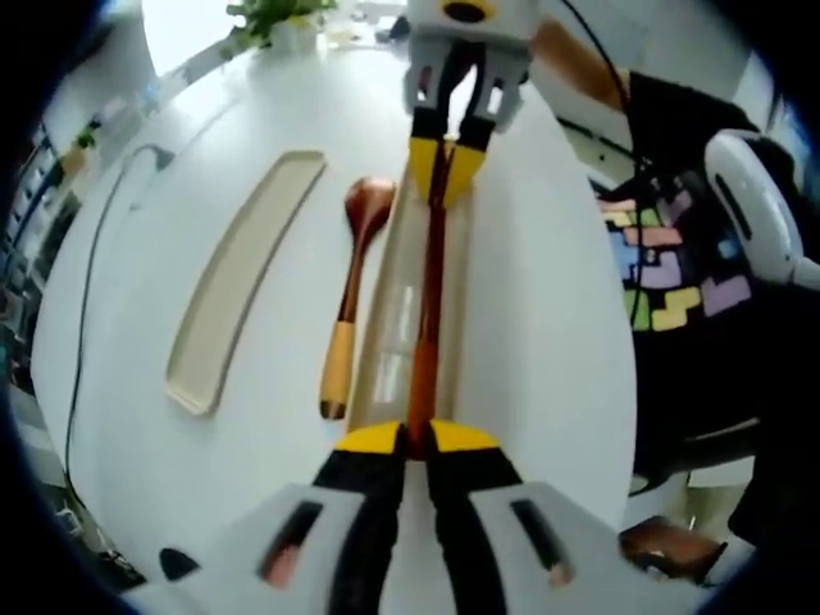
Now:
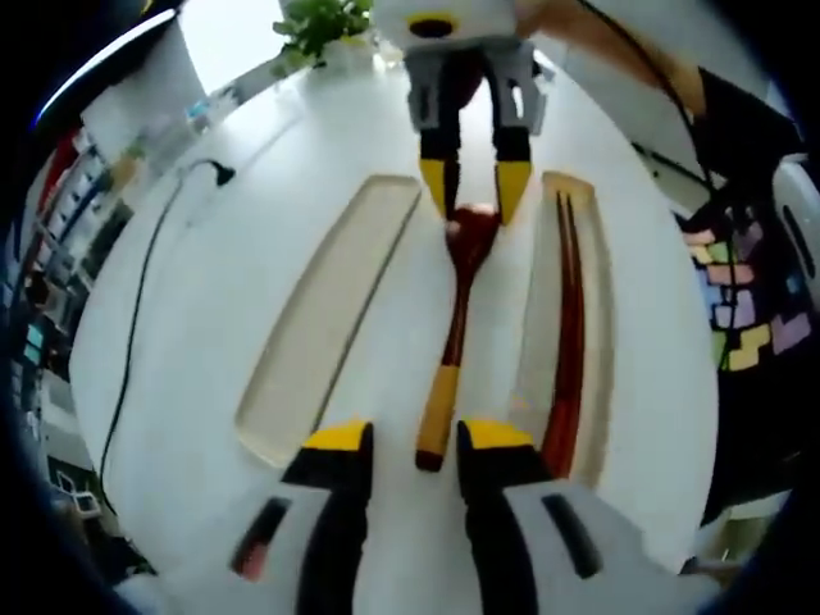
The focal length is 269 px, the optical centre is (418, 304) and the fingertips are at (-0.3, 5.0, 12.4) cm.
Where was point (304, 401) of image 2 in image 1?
[216, 353]
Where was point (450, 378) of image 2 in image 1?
[346, 334]
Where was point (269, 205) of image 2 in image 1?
[201, 185]
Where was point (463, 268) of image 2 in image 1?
[358, 232]
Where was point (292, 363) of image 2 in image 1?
[208, 320]
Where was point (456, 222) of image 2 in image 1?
[355, 190]
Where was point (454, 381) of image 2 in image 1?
[350, 336]
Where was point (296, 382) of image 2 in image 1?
[210, 336]
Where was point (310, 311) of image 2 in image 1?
[223, 277]
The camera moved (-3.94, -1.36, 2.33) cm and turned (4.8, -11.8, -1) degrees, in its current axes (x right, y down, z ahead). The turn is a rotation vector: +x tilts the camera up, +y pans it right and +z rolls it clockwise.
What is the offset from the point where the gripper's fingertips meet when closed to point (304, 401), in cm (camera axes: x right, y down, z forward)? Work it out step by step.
Same point in image 1: (216, 353)
Lens distortion: large, but it mostly cancels out here
Corrected for the turn = (216, 353) rotated by (-4.8, 11.8, 1) degrees = (289, 367)
Parallax in y = 367 - 401 = -34 px
Pixels from centre = 367 - 304 = 63 px
Depth = (focal length * move down - pixels from centre * move ahead) / parallax = (269 * (-1.36) - 63 * 2.33) / (-34) = (-365.84 - 146.79) / (-34) = -512.63 / (-34) = 15.1 cm
Right of the camera: about -7.2 cm
Down from the camera: about 6.1 cm
Offset = (right, down, depth) - fingertips = (-7.2, 6.1, 15.1) - (-0.3, 5.0, 12.4) = (-6.9, 1.1, 2.7) cm
Between the fingers? no
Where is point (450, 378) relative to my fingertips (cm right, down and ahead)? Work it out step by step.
Same point in image 1: (346, 334)
Lens distortion: too large to triangulate
Depth: about 13.3 cm
Right of the camera = (x - centre x) * depth / focal length = (450 - 418) * 13.3 / 269 = 1.6 cm
Down from the camera = (y - centre y) * depth / focal length = (378 - 304) * 13.3 / 269 = 3.7 cm
Offset = (right, down, depth) - fingertips = (1.6, 3.7, 13.3) - (-0.3, 5.0, 12.4) = (1.9, -1.3, 0.9) cm
Between the fingers? maybe
